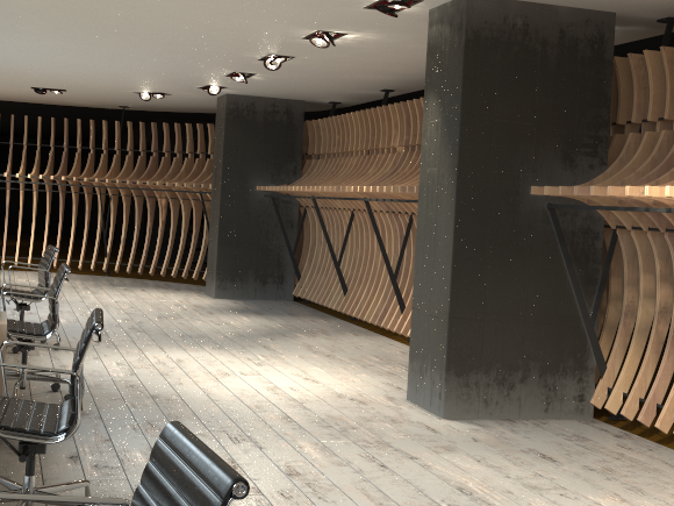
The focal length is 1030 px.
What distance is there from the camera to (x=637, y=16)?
281 inches

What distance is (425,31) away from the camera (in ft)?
26.9

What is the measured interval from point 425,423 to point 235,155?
7927 mm

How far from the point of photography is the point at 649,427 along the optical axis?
7051mm

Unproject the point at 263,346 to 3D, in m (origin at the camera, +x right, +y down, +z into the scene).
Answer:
(-0.69, 0.86, 9.66)

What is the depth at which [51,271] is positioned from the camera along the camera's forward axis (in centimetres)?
1693

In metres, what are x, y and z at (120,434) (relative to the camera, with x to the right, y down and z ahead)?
(-1.21, 1.01, 5.78)

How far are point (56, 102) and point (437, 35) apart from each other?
11148mm

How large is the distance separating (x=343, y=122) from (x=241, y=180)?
5.71ft

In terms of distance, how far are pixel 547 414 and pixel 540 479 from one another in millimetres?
1687

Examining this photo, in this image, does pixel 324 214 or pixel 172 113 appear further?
pixel 172 113

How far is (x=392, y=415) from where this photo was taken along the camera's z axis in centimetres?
680

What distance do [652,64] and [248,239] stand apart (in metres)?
7.94

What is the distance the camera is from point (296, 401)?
23.2 feet

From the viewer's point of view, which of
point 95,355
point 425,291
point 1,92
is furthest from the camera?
point 1,92

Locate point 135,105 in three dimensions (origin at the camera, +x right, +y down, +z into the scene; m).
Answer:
(-3.26, -2.38, 16.45)

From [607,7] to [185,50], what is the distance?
4.53 m

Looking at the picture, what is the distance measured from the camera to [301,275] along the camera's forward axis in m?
14.2

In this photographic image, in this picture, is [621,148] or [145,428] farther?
[621,148]

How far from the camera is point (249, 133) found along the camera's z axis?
45.8ft

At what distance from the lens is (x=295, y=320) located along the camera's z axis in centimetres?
1193

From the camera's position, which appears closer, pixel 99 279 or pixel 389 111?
pixel 389 111

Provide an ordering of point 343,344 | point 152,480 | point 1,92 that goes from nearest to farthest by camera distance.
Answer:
point 152,480, point 343,344, point 1,92
